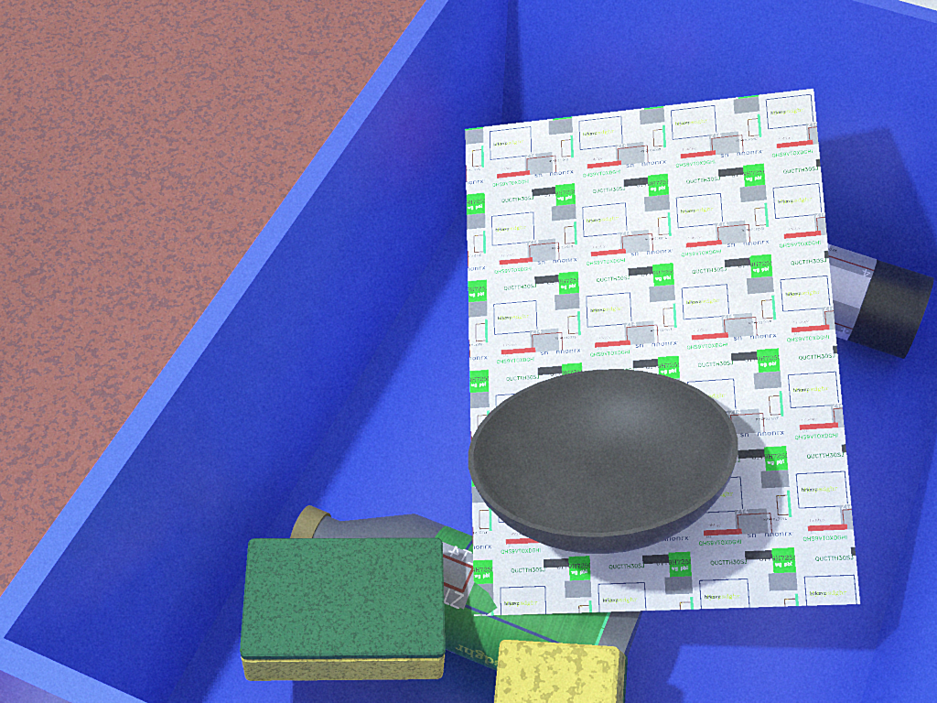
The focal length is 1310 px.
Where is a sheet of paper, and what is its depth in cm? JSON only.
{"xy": [683, 297], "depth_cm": 75.7}
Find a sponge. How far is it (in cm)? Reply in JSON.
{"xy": [343, 610], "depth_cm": 69.5}
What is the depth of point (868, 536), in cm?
84.4
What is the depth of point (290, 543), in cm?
71.8
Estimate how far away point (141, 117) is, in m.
2.04
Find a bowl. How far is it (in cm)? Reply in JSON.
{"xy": [603, 459], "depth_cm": 73.5}
